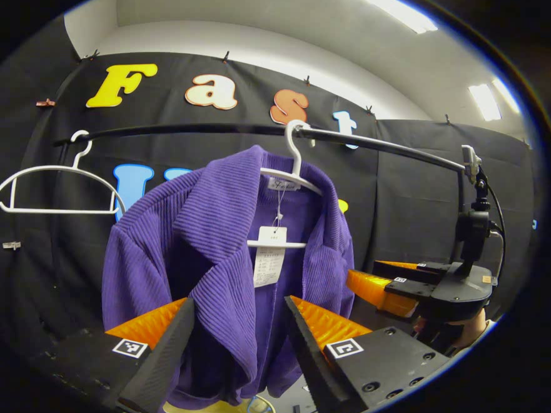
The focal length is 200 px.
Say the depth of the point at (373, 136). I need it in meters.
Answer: Approximately 1.073m.
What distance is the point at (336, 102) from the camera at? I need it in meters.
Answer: 1.014m.
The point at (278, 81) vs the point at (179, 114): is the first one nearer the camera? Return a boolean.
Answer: False
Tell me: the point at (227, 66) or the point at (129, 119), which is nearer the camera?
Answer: It's the point at (129, 119).
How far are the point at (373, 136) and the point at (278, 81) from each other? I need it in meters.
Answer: Just about 0.670m.
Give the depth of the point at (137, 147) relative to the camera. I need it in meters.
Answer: Roughly 0.587m from the viewpoint.
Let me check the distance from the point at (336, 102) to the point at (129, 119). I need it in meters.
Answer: Just about 1.097m.
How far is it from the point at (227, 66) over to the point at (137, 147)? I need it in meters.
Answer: 0.679m or so.
